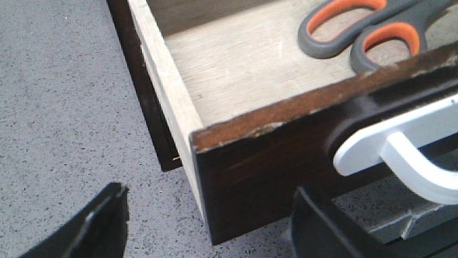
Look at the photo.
Input: Gripper fingertips — closer to the drawer @ x=272, y=156 or the white handle @ x=404, y=148?
Output: The drawer.
